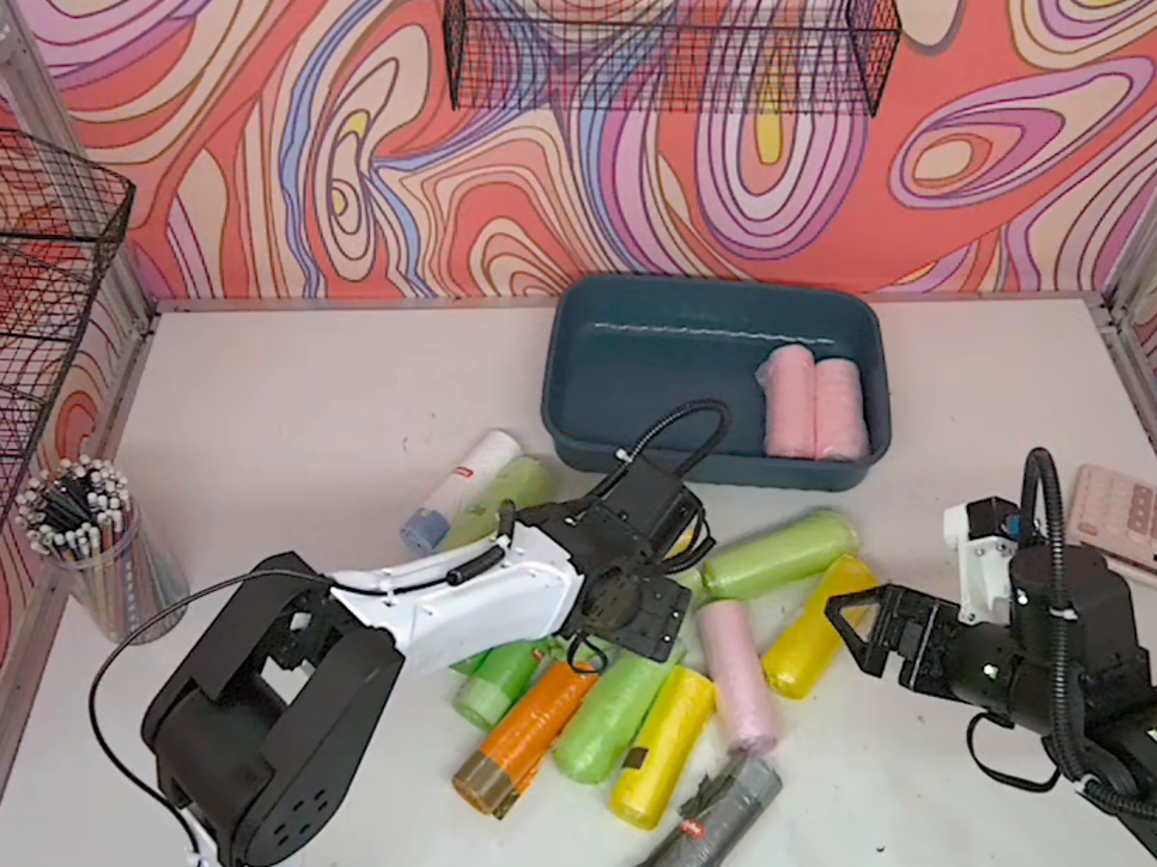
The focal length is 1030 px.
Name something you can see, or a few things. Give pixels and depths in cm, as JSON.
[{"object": "teal plastic storage box", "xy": [611, 341], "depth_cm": 118.2}, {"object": "pink roll", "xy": [787, 377], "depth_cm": 109.6}, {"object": "pink roll", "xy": [839, 425], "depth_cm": 106.6}, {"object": "green roll near white roll", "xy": [520, 480], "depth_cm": 100.0}, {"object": "clear cup of pencils", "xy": [82, 511], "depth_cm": 87.1}]
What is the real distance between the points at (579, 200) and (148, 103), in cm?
45.7
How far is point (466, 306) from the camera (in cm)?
125.7
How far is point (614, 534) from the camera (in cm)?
73.7
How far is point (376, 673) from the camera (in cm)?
48.1
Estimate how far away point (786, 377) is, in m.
1.097
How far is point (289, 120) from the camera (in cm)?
107.5
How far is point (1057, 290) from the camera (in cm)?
126.3
